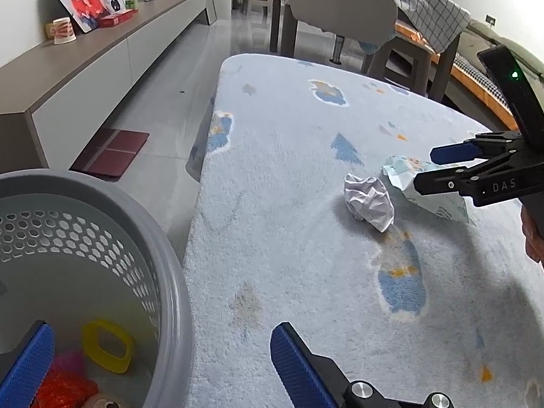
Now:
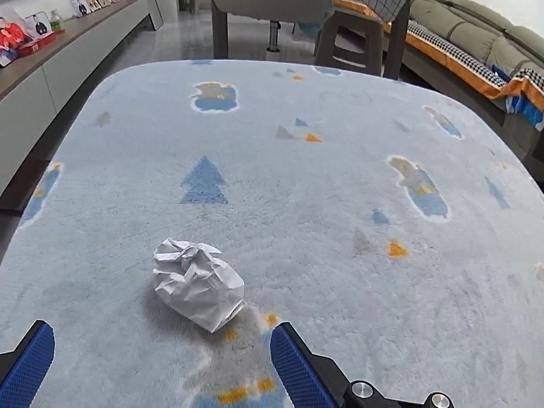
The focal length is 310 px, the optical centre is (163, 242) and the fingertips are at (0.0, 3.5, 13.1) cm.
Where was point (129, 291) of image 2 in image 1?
[323, 205]
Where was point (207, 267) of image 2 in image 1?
[381, 190]
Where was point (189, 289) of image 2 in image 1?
[372, 202]
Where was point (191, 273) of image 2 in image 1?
[373, 192]
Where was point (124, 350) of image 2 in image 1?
[331, 240]
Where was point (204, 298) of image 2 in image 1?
[380, 209]
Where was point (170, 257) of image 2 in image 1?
[356, 182]
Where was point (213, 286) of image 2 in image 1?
[385, 202]
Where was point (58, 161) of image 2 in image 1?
[226, 112]
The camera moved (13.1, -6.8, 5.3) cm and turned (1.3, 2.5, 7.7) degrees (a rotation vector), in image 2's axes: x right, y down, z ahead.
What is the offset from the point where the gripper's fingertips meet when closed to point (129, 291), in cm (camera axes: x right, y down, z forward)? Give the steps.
Same point in image 1: (323, 205)
Lens distortion: too large to triangulate
Depth ≈ 17.3 cm
Right of the camera = (x - centre x) * depth / focal length = (129 - 163) * 17.3 / 310 = -1.9 cm
Down from the camera = (y - centre y) * depth / focal length = (291 - 242) * 17.3 / 310 = 2.7 cm
From the fingertips = (right, down, depth) - fingertips = (-1.9, 2.7, 17.3) - (0.0, 3.5, 13.1) = (-1.9, -0.8, 4.2) cm
Between the fingers? no
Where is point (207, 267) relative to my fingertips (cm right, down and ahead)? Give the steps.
Same point in image 1: (381, 190)
Lens distortion: too large to triangulate
Depth ≈ 14.6 cm
Right of the camera = (x - centre x) * depth / focal length = (207 - 163) * 14.6 / 310 = 2.1 cm
Down from the camera = (y - centre y) * depth / focal length = (267 - 242) * 14.6 / 310 = 1.2 cm
From the fingertips = (right, down, depth) - fingertips = (2.1, 1.2, 14.6) - (0.0, 3.5, 13.1) = (2.1, -2.3, 1.5) cm
Between the fingers? no
